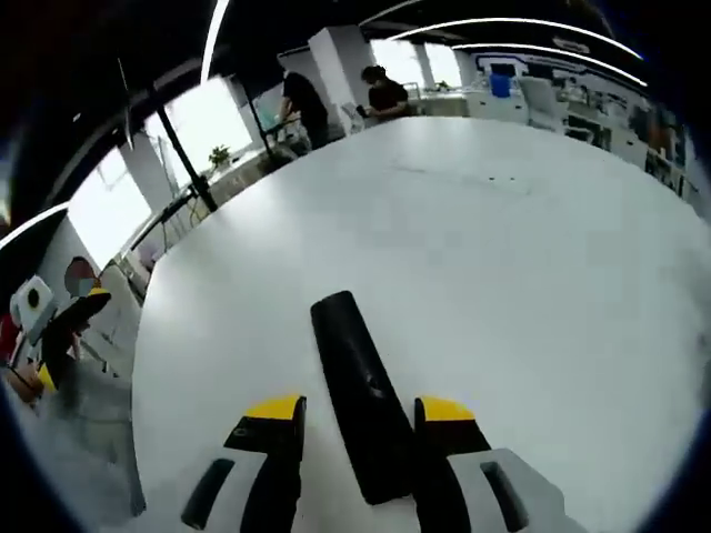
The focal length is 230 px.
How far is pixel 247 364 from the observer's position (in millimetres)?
184

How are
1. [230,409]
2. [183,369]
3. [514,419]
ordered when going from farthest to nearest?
[183,369]
[230,409]
[514,419]

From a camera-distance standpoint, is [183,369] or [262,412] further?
[183,369]

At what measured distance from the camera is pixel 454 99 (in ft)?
5.46

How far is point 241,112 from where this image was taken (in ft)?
7.86

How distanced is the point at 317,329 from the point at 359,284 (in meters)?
0.06

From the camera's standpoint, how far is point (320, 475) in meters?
0.11

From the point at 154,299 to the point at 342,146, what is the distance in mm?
717

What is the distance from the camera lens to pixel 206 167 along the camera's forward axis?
8.127ft

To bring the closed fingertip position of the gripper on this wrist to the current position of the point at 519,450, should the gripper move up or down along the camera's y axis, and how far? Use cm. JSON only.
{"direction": "down", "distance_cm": 3.6}

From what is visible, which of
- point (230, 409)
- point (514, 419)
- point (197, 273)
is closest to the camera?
point (514, 419)

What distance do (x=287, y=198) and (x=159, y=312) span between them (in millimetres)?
347

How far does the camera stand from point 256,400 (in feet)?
0.51

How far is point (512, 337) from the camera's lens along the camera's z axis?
13.1 centimetres

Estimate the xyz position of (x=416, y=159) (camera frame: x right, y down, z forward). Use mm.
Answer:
(117, -246, 406)

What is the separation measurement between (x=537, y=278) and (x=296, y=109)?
6.899ft

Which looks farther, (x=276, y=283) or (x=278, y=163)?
(x=278, y=163)

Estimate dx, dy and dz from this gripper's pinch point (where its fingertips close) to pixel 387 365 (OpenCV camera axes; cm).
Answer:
(0.9, -0.1, 2.2)

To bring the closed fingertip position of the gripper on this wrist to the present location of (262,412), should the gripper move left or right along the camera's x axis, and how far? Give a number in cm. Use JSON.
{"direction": "left", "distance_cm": 5.4}

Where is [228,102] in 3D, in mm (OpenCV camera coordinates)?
(-1826, -2587, 2214)

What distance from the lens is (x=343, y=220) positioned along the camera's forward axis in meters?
0.30

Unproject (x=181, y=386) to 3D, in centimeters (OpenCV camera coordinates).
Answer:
(-18.9, 11.1, 18.4)

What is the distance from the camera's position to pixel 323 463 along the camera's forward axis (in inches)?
4.40

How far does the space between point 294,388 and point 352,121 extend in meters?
2.70

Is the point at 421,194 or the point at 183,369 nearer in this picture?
the point at 183,369

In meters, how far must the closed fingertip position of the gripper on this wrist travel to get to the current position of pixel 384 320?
0.06

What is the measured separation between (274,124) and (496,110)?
1.79 metres
